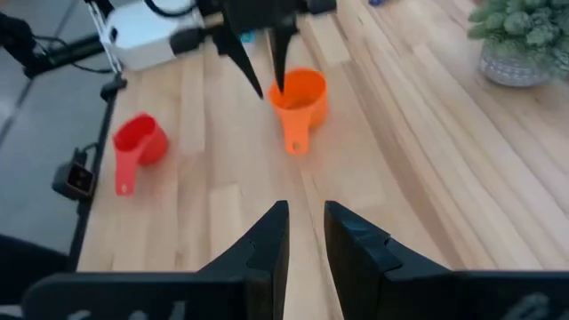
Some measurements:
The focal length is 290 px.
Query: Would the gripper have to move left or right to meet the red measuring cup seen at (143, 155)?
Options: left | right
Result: left
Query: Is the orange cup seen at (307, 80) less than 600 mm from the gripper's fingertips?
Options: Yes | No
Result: Yes
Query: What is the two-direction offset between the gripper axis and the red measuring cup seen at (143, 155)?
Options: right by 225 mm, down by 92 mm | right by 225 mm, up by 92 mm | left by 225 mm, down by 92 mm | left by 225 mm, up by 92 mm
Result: left by 225 mm, down by 92 mm
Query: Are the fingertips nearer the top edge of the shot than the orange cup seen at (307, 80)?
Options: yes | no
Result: no
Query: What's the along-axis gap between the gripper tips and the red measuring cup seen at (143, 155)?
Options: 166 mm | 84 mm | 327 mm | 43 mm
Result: 327 mm
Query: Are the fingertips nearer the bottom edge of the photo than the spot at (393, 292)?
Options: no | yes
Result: no
